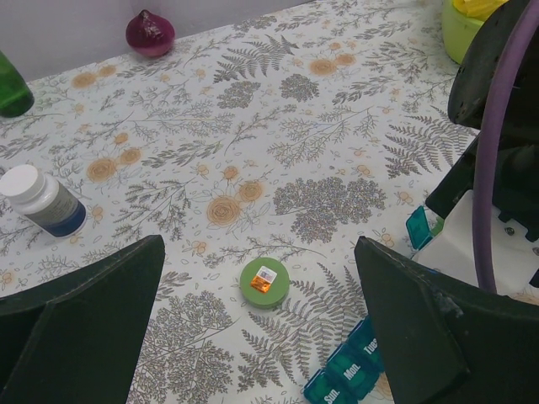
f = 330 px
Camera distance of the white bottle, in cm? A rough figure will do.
33 cm or so.
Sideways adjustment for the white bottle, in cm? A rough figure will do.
My estimate is 23 cm left.
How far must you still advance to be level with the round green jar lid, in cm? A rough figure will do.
Looks like 5 cm.
